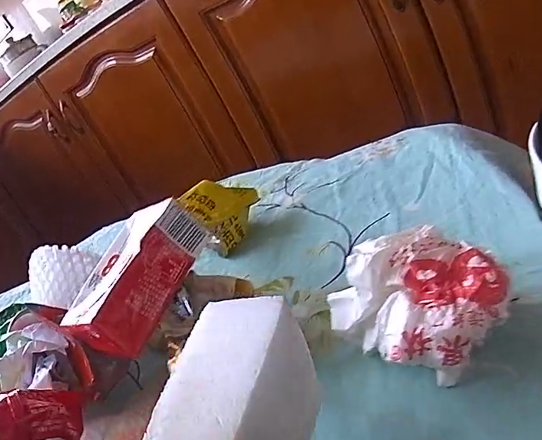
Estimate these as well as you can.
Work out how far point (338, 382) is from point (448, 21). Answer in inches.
Roughly 29.1 inches in a straight line.
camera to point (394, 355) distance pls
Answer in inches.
It's about 6.7 inches away.
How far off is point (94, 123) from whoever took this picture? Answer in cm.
The camera is 115.7 centimeters from point (94, 123).
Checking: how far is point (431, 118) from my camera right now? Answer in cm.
Depth: 85.3 centimeters.
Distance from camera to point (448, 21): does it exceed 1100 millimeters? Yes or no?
no
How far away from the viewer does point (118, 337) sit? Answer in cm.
21.5 centimeters or so.
